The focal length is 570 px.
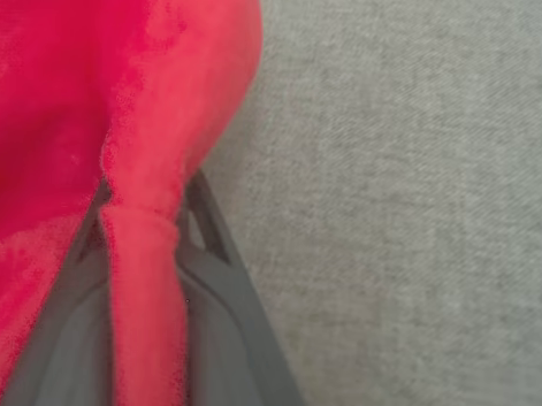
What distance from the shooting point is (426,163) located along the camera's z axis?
0.478 ft

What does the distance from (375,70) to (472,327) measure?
0.07m

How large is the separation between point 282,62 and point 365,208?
0.165 feet

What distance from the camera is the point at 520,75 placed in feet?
0.53

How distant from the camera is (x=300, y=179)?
0.464ft

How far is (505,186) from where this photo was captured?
144mm

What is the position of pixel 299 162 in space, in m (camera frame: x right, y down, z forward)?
(0.007, -0.010, 0.144)

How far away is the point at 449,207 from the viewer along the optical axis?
0.14 meters

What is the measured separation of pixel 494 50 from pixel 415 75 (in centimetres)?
2.5

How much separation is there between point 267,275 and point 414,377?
3.5cm

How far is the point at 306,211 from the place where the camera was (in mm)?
137

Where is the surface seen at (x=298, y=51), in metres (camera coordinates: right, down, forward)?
(0.008, -0.044, 0.164)

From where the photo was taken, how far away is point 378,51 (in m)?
0.17

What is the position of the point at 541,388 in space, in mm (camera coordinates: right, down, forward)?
(51, 35, 121)

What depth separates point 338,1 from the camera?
17.7cm

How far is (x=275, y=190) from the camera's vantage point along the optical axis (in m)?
0.14
